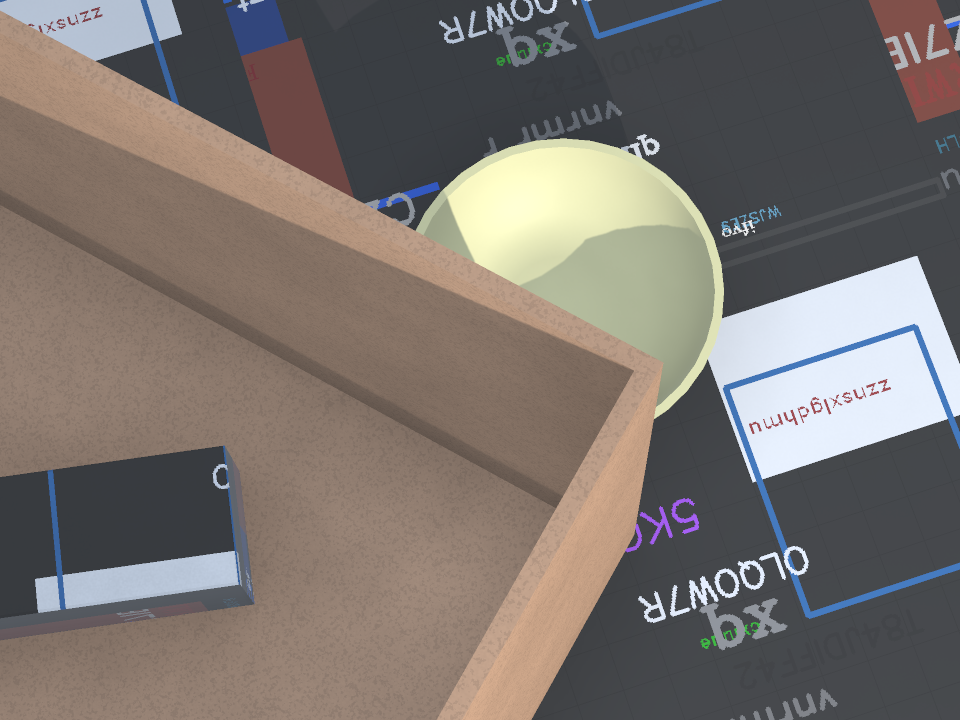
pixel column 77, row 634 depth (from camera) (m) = 0.798
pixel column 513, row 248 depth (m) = 0.827
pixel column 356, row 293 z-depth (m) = 0.674
